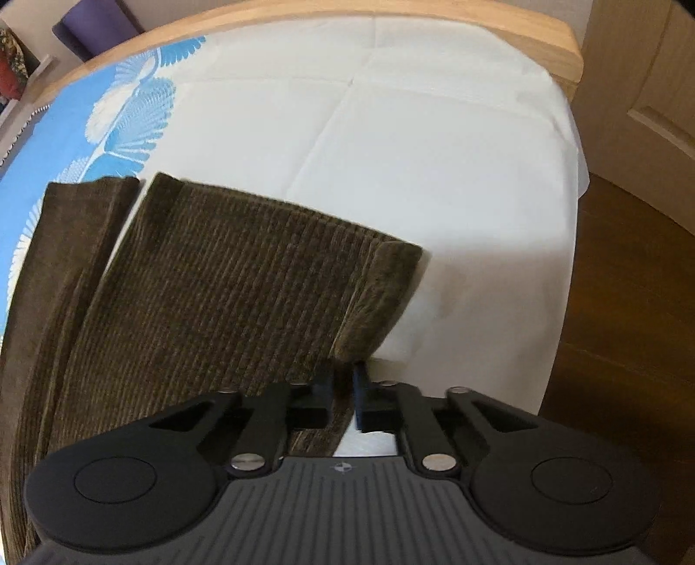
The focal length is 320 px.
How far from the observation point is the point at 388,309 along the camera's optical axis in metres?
0.159

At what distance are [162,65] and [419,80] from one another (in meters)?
0.381

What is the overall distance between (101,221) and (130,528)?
1.051 ft

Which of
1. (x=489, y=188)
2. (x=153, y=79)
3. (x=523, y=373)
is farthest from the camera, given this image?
(x=153, y=79)

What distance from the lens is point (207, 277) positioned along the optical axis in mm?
178

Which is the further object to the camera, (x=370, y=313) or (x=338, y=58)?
(x=338, y=58)

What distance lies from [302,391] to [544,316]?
13.8cm

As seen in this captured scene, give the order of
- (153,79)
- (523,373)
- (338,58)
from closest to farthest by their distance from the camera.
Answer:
(523,373)
(338,58)
(153,79)

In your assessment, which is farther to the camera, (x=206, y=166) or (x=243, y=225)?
(x=206, y=166)

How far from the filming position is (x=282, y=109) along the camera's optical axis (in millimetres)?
236

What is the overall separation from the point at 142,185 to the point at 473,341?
312 mm

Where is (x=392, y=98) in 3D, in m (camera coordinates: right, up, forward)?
(0.035, 0.148, 0.212)

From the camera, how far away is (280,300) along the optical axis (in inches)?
6.56

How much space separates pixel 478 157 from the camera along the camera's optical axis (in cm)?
18.6

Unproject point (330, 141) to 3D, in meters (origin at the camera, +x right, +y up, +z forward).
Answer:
(-0.011, 0.109, 0.214)

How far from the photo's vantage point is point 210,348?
0.168m

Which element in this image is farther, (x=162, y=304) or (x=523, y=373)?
(x=162, y=304)

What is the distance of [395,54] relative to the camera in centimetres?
22.3

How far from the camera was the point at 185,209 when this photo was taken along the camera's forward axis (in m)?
0.194

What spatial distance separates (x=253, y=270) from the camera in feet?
0.571

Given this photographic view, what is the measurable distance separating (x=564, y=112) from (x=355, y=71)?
0.176m

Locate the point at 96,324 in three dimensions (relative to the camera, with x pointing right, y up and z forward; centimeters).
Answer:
(-18.3, -2.3, 18.7)

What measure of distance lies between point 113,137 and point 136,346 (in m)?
0.325
